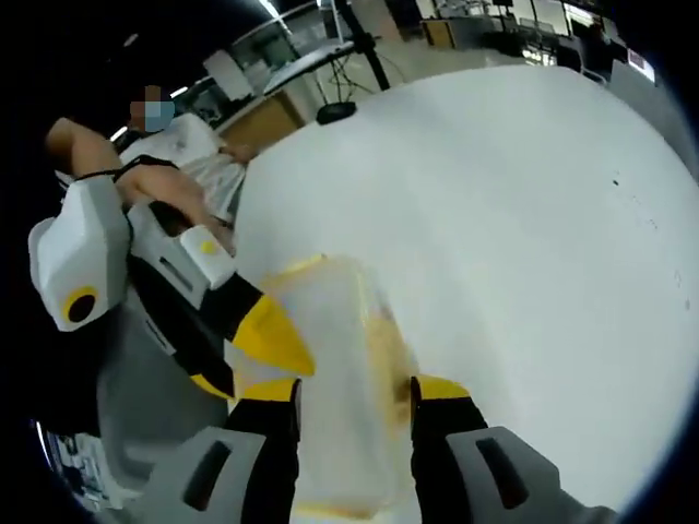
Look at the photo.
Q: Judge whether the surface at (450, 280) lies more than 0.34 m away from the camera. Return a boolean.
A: false
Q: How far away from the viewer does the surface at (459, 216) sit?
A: about 21.8 cm
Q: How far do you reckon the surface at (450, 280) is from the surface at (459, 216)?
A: about 7.3 cm
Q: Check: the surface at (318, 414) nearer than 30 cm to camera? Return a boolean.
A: true
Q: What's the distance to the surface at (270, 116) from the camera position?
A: about 147.5 cm
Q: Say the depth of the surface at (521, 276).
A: about 16.6 cm
